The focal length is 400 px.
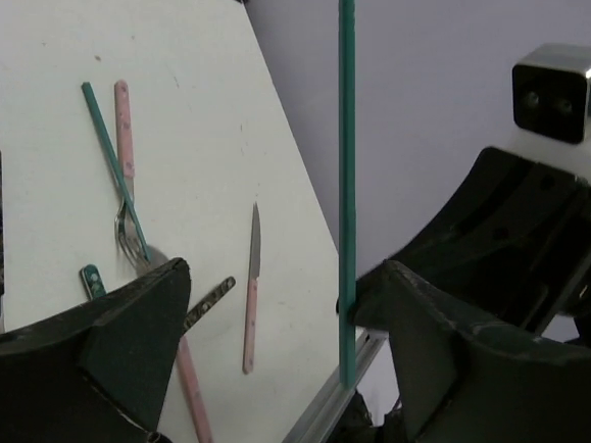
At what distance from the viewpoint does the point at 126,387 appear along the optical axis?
0.096 metres

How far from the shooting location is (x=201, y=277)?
1.478 feet

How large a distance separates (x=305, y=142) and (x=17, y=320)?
624 millimetres

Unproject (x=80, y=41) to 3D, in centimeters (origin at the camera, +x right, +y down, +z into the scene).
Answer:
(-22.0, -18.4, 40.7)

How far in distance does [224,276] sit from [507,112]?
531mm

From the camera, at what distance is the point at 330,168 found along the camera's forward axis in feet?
2.649

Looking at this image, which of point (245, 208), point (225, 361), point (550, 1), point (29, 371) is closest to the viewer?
point (29, 371)

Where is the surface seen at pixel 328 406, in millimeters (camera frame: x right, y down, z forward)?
(47, 263, 564)

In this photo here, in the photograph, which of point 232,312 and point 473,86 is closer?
point 232,312

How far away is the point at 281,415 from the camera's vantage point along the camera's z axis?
0.493 meters

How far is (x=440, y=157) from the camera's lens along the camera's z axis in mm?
714

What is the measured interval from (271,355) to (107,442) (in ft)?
1.451

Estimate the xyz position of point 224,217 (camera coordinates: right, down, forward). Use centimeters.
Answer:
(-9.1, -0.5, 51.6)

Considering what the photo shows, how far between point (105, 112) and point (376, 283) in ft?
1.161

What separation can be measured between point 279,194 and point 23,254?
396mm

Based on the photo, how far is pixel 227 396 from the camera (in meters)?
0.429

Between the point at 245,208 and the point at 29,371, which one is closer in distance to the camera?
the point at 29,371

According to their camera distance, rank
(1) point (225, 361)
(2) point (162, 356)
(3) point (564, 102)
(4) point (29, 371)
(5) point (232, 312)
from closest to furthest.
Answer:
(4) point (29, 371), (2) point (162, 356), (3) point (564, 102), (1) point (225, 361), (5) point (232, 312)

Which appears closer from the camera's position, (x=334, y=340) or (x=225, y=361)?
(x=225, y=361)

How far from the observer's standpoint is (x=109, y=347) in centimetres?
8.9

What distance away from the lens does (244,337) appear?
1.577ft

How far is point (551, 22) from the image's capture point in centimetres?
60.8

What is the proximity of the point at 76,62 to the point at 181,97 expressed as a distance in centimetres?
14.0
